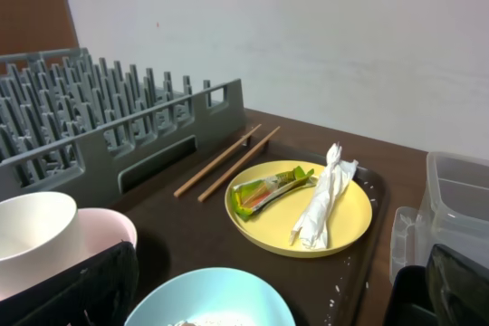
<question>Euclidean distance to the gripper's fingertips: which is larger, that of the blue bowl near (227, 291) or that of the small white cup near (38, 248)? Name the object.
(A) the small white cup (B) the blue bowl</question>
<answer>A</answer>
<question>in the picture, is the small white cup near (38, 248) down or up relative to the napkin near (336, 177)?
(A) up (B) down</question>
<answer>B</answer>
<question>Assuming the gripper stays put, which way should the napkin near (336, 177) be moved to align with it? Choose left or right.
(A) right (B) left</question>
<answer>B</answer>
<question>The napkin near (336, 177) is fixed. To meet it, should the small white cup near (38, 248) go farther from the camera or closer to the camera? Choose one of those two.
(A) closer (B) farther</question>
<answer>B</answer>
